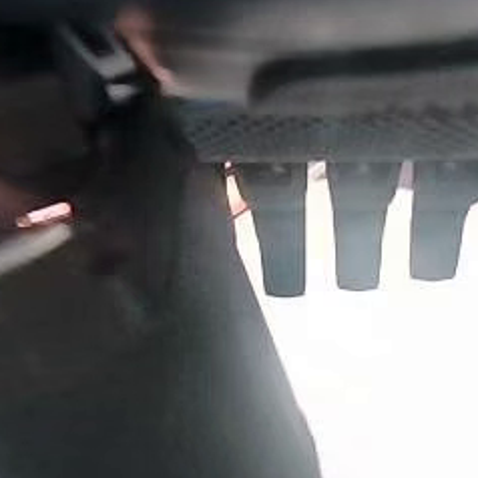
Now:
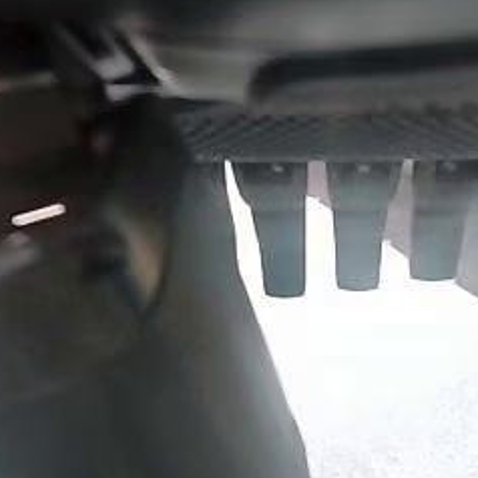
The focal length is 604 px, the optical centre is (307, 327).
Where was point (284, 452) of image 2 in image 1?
on the gripper
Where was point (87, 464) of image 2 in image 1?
on the gripper
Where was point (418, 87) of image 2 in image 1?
on the gripper
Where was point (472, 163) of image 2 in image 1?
on the gripper
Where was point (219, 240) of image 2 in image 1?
on the gripper
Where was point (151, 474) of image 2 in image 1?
on the gripper
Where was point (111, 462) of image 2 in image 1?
on the gripper
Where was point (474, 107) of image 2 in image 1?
on the gripper
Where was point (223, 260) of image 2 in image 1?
on the gripper
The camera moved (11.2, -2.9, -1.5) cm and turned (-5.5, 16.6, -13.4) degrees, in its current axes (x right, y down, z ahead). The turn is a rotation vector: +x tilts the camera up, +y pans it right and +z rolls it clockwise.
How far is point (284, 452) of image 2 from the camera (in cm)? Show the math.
Match in image 1: it moves with the camera, so can't triangulate
Estimated depth ≈ 7.8 cm
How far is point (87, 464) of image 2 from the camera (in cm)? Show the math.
Match in image 1: it moves with the camera, so can't triangulate
Estimated depth ≈ 6.2 cm
